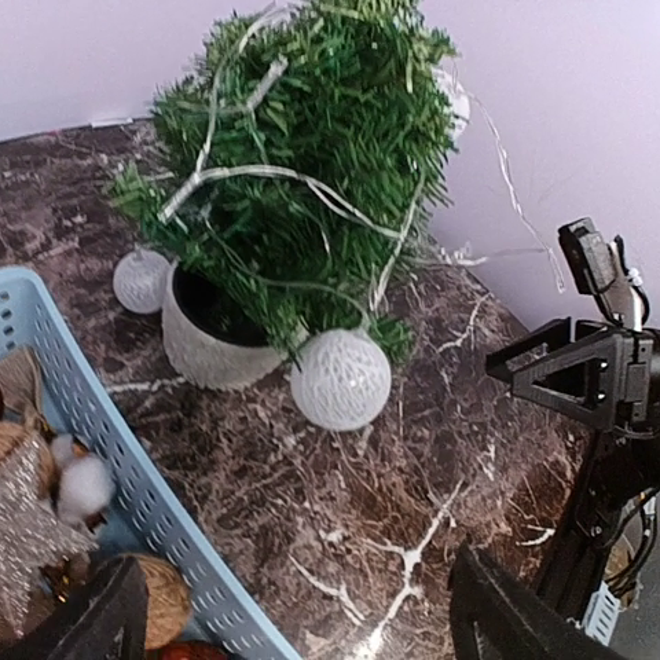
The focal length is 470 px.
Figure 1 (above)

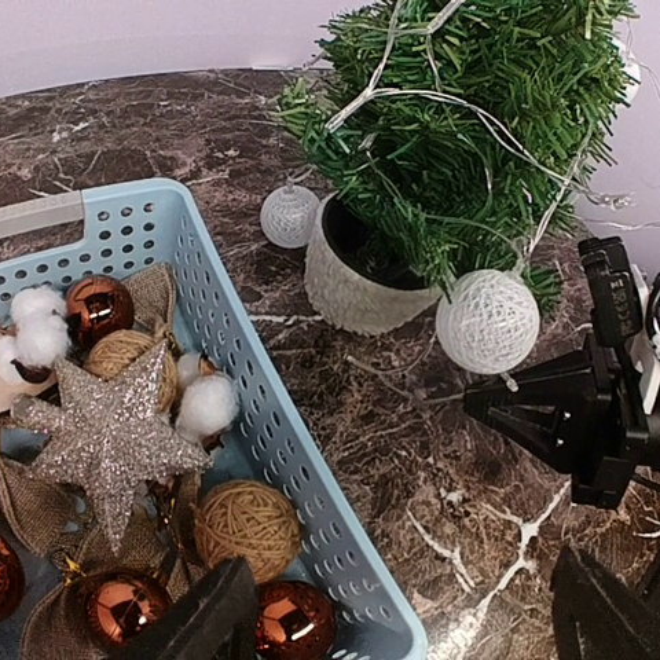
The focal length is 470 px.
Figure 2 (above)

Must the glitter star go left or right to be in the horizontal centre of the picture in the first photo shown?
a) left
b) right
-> b
